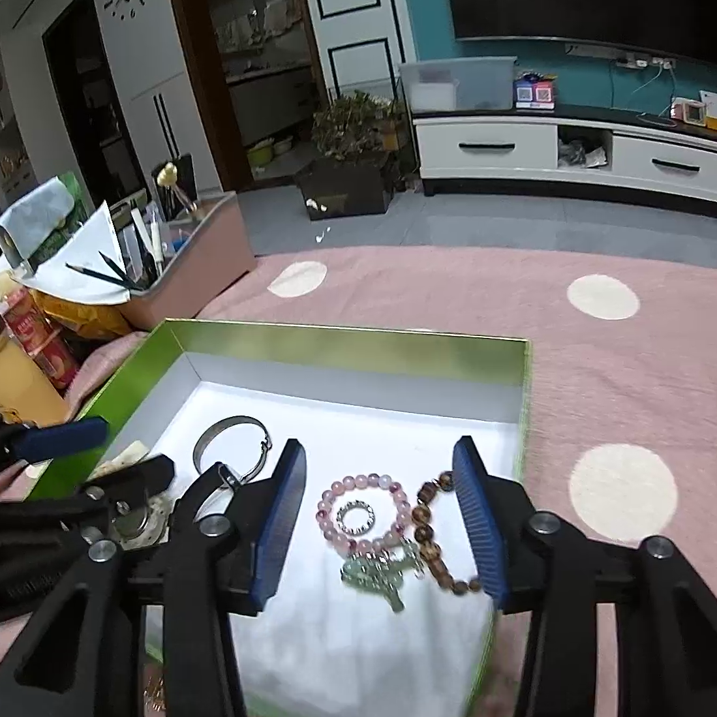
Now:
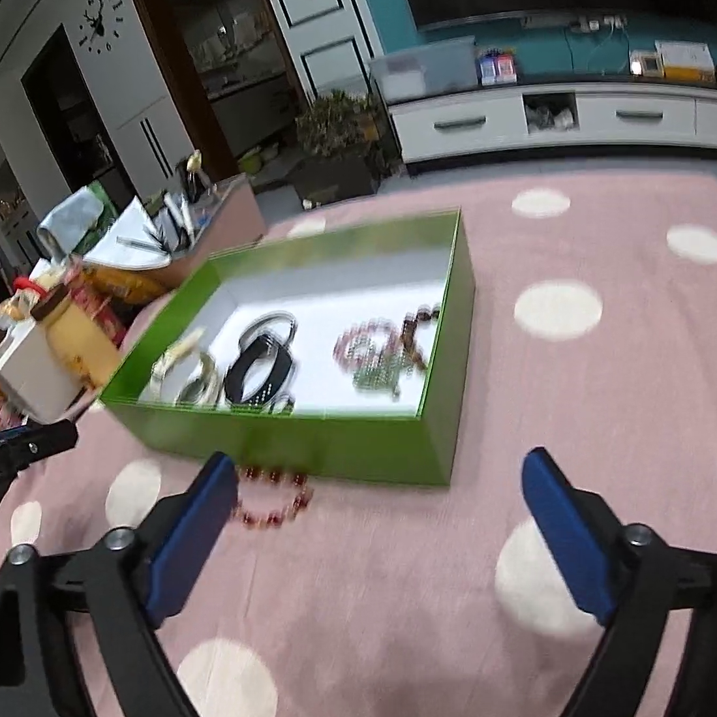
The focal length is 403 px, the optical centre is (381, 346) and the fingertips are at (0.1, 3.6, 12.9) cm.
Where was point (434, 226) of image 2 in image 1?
[483, 352]
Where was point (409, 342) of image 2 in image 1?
[424, 527]
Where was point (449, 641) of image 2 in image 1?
out of view
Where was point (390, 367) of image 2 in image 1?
[395, 563]
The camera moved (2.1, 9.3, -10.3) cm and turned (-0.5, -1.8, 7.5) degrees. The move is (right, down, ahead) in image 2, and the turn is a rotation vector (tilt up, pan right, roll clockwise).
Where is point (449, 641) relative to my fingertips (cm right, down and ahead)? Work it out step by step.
Same point in image 1: out of view, so can't triangulate
Estimated depth ~ 15.3 cm
Right of the camera ~ 3.3 cm
Down from the camera ~ 14.2 cm
From the fingertips = (right, down, depth) - fingertips = (3.3, 14.2, 15.3) - (0.1, 3.6, 12.9) = (3.2, 10.6, 2.4) cm
Between the fingers? no
